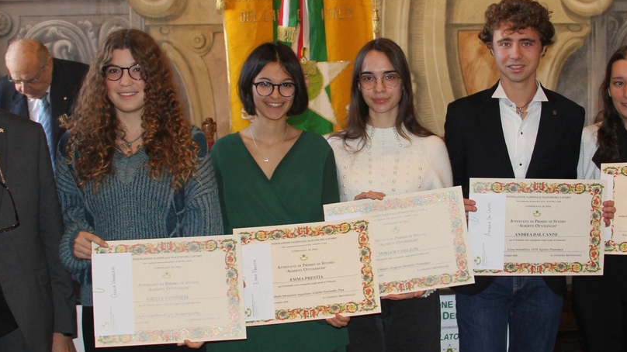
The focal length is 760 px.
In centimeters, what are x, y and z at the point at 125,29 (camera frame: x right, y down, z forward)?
(-58, -45, 247)

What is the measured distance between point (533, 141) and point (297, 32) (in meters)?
3.30

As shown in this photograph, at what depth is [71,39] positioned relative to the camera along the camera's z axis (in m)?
6.10

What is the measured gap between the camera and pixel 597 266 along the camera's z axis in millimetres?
2650

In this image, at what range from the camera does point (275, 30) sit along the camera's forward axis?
5.80m

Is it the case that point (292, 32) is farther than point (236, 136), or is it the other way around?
point (292, 32)

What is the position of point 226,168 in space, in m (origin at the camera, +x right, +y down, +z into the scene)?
(-0.29, -0.02, 2.64)

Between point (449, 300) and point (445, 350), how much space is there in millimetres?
232

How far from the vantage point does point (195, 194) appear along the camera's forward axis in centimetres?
251

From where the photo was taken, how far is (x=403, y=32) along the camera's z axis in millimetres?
5982

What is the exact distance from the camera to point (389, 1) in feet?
19.6

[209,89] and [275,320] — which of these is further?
[209,89]

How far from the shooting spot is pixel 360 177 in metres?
2.72

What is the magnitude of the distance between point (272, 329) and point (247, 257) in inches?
11.8

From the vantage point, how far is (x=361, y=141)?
2737 mm

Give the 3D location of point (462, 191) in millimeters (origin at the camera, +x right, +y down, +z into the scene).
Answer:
(531, 54, 2691)

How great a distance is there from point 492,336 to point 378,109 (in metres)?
0.93

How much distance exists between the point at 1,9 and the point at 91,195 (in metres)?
4.18

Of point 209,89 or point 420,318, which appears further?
point 209,89

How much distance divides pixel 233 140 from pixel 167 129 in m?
0.26

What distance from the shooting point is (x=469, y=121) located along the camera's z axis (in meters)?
2.75
